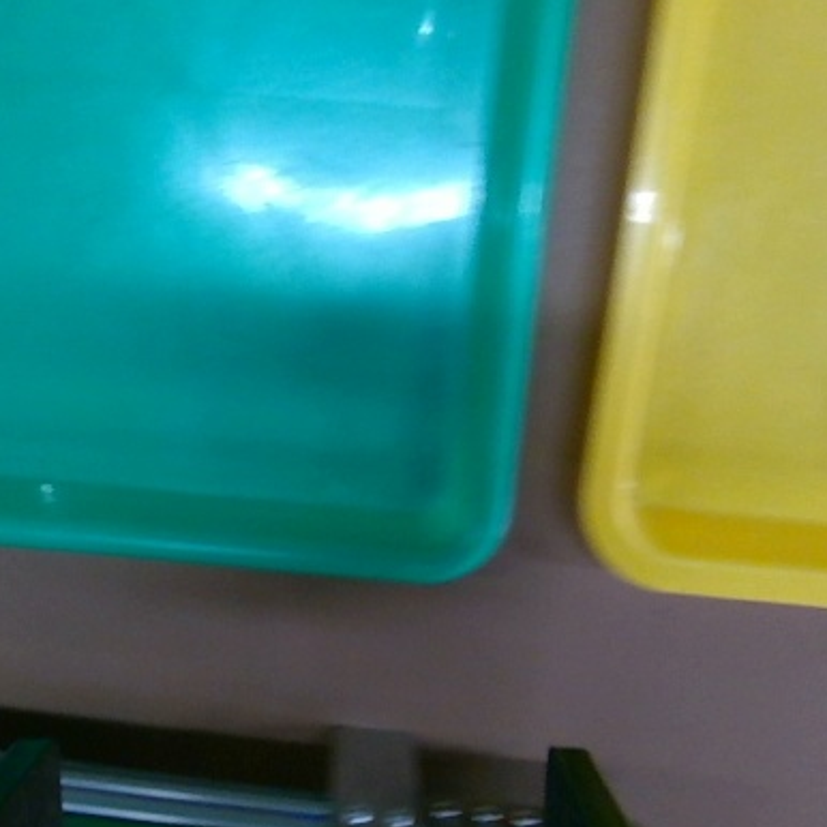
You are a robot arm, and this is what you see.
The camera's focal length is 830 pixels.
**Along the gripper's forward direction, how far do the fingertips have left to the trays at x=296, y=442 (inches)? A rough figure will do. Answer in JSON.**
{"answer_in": 6}

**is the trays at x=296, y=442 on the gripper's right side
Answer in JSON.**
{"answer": false}

